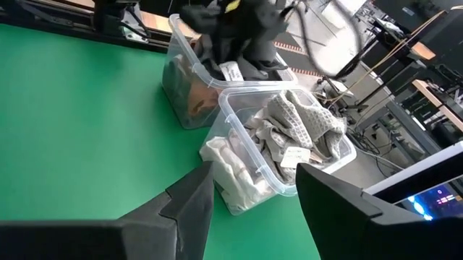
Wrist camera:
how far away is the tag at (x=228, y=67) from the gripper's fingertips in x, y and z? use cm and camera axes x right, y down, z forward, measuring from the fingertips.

[-1.7, -10.7, 22.5]

